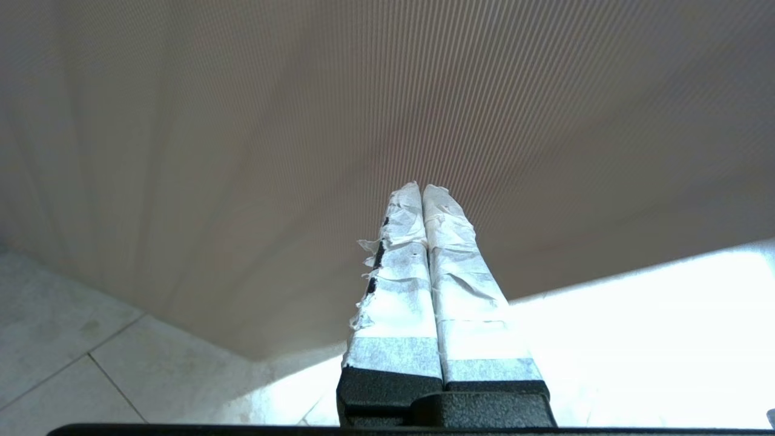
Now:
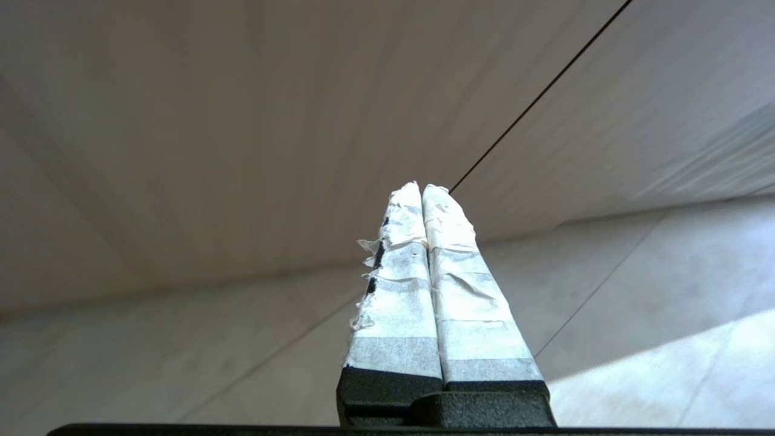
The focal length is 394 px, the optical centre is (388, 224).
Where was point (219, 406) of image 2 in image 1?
[79, 372]
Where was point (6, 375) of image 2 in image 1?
out of view
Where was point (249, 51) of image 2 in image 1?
out of view
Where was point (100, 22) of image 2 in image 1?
out of view
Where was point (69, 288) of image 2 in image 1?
out of view
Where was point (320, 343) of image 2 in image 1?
[197, 301]
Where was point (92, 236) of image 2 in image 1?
out of view
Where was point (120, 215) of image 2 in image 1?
out of view
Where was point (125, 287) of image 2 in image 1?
out of view
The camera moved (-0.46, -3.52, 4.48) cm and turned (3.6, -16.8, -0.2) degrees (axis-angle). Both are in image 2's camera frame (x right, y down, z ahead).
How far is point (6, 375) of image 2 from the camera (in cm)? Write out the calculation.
Match in image 1: out of view, so can't triangulate
Depth by eye ≈ 59.4 cm
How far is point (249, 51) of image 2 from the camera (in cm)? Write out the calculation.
Match in image 1: out of view, so can't triangulate
Depth by eye ≈ 25.1 cm
